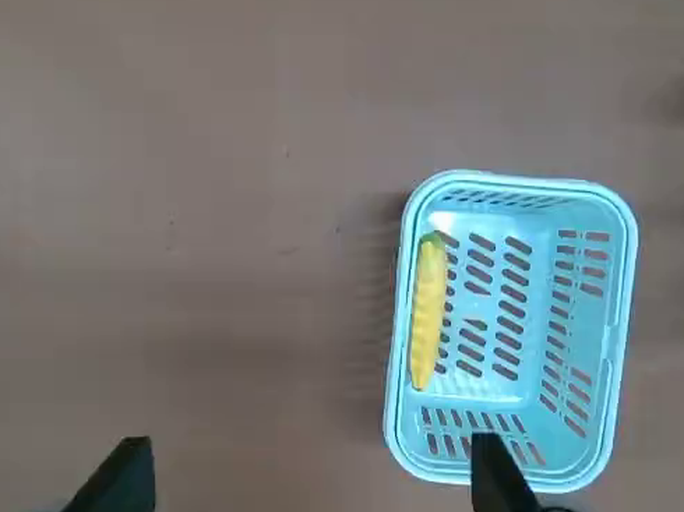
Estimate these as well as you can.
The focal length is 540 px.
### Tell me whether the jaws would still fall short of the small curved yellow banana seen at (x=430, y=288) once pushed 200 mm along their axis. (Y/N)
Y.

### In the left-right direction, how far is the small curved yellow banana seen at (x=430, y=288) from the fingers? Use a full sentence.
The TCP must translate sideways to align with the small curved yellow banana seen at (x=430, y=288), by 95 mm to the right.

